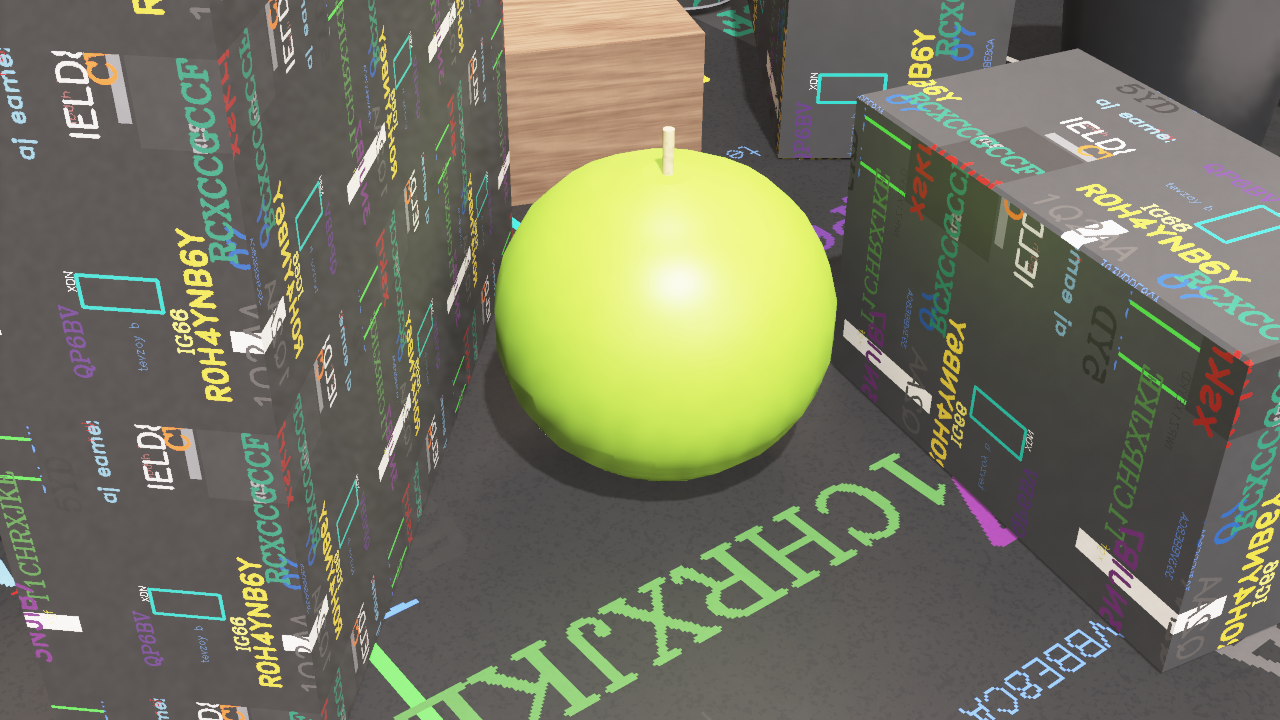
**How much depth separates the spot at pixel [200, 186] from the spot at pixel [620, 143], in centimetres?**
Approximately 24.5 cm.

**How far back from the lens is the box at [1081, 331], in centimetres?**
Close to 29.5 cm.

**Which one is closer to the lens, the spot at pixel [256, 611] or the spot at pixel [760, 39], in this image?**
Closer: the spot at pixel [256, 611]

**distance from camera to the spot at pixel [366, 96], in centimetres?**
27.0 cm, roughly.

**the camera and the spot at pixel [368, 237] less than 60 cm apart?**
yes

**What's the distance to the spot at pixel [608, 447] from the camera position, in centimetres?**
32.0 cm or so.

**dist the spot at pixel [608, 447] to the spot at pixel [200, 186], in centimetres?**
I get 12.9 cm.

